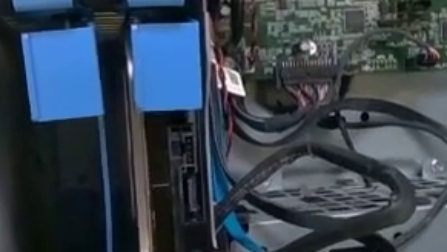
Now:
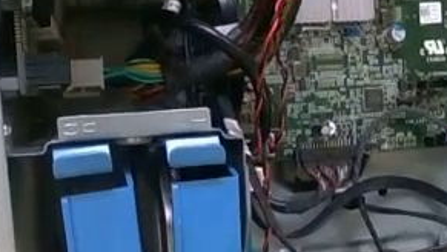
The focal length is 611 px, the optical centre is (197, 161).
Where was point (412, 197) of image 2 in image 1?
[393, 123]
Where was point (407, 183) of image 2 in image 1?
[389, 108]
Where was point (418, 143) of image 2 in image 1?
[399, 66]
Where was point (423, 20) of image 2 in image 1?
out of view
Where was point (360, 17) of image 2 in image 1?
out of view
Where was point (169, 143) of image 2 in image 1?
out of view
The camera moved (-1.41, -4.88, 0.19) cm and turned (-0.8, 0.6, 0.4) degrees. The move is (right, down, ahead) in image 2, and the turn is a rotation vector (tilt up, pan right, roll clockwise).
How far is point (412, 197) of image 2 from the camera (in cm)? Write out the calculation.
In image 1: (393, 123)
Lens distortion: small
Corrected for the turn = (393, 123) rotated by (0.8, -0.6, -0.4) degrees = (386, 113)
Shift in y = 113 - 197 = -84 px
Pixels from centre = 113 - 161 = -48 px
Depth = (focal length * move down - pixels from centre * move ahead) / shift = (611 * (-4.88) - (-48) * 0.19) / (-84) = (-2981.68 - (-9.12)) / (-84) = -2972.56 / (-84) = 35.4 cm
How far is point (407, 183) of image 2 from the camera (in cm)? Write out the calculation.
In image 1: (389, 108)
Lens distortion: small
Corrected for the turn = (389, 108) rotated by (0.8, -0.6, -0.4) degrees = (382, 98)
Shift in y = 98 - 183 = -85 px
Pixels from centre = 98 - 161 = -63 px
Depth = (focal length * move down - pixels from centre * move ahead) / shift = (611 * (-4.88) - (-63) * 0.19) / (-85) = (-2981.68 - (-11.97)) / (-85) = -2969.71 / (-85) = 34.9 cm
